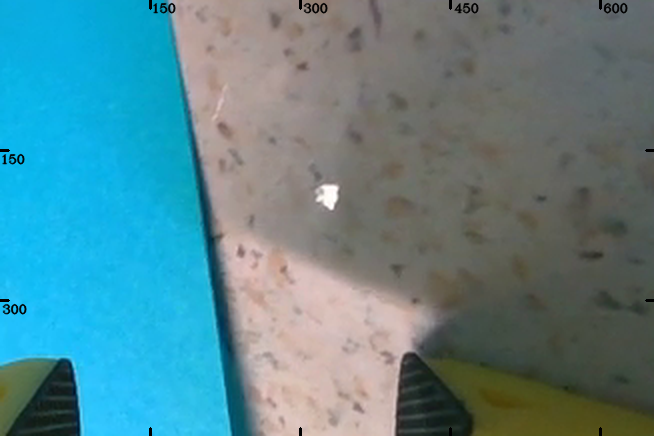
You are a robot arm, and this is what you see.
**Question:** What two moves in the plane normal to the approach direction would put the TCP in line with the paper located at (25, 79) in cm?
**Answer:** left 3.6 cm; up 1.7 cm

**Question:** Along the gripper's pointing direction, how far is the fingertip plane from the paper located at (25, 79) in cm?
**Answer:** 5.3 cm

